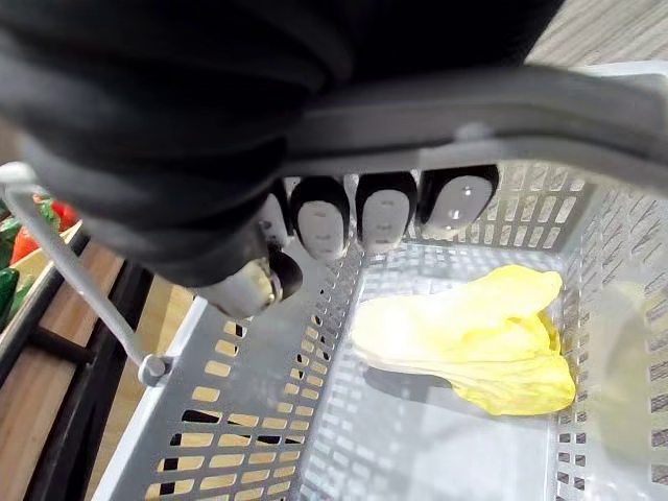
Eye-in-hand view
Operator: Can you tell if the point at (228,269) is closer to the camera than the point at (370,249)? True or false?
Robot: true
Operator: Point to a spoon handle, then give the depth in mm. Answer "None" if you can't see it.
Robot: None
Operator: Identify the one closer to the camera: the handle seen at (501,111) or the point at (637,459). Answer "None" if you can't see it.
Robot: the handle seen at (501,111)
